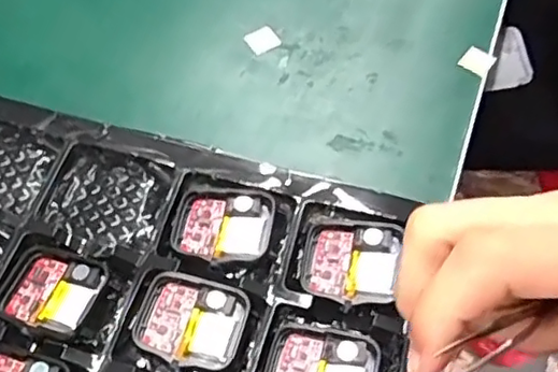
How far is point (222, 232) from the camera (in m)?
0.276
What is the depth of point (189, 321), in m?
0.258
